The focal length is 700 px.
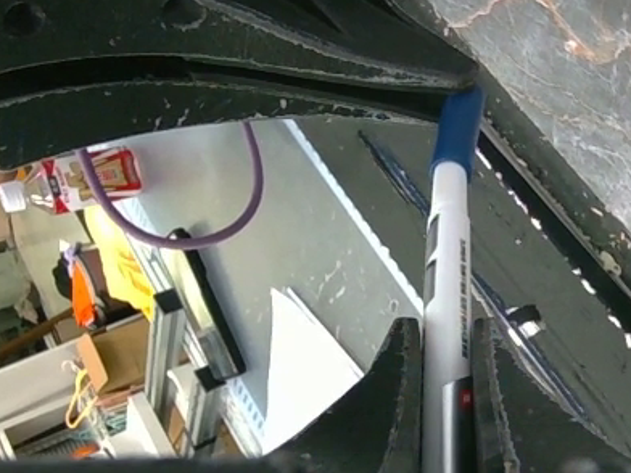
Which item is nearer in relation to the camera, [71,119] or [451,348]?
[451,348]

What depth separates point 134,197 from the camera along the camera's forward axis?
880 millimetres

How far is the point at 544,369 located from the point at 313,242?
0.758 feet

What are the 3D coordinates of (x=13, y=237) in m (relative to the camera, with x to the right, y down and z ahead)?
(-1.974, 0.010, 5.154)

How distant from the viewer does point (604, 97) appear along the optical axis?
0.924 feet

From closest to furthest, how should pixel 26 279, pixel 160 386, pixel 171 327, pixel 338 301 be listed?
pixel 338 301 → pixel 171 327 → pixel 160 386 → pixel 26 279

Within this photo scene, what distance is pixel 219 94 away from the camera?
0.609ft

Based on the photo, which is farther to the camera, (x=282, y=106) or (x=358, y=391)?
(x=282, y=106)

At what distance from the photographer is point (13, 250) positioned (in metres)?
5.129

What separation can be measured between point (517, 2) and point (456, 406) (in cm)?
26.7

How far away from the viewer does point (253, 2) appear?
19.2 centimetres

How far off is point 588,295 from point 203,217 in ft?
1.514

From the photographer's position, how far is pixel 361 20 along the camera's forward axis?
195 millimetres

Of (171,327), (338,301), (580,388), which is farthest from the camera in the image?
(171,327)

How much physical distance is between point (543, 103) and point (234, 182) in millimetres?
358

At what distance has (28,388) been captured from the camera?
11.079 feet

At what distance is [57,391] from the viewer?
11.244 ft

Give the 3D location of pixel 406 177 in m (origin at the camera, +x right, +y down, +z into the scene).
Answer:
(0.055, -0.035, 0.415)

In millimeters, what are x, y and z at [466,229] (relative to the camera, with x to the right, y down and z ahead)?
(34, -2, 156)

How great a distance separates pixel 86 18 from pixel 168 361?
815 mm

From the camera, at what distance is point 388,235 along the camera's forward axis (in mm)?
447

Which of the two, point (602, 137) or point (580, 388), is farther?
point (580, 388)
